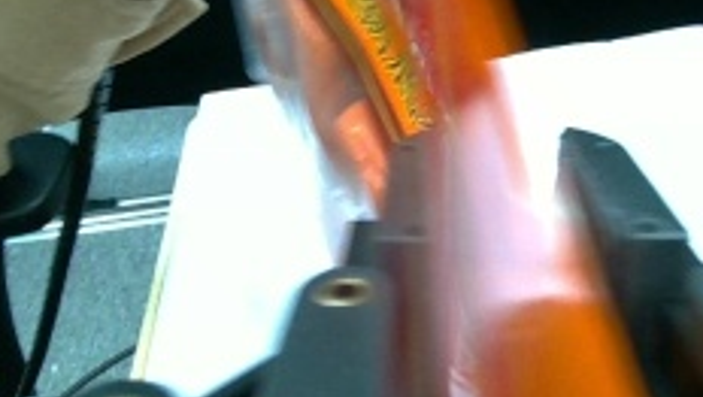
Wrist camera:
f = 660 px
Is pixel (7, 368) farther from the camera than pixel (195, 243)? Answer: Yes.
Is pixel (377, 319) farther from the camera than pixel (56, 34)? Answer: No.
Is pixel (665, 77) farther from the camera than pixel (534, 371)? Answer: Yes.
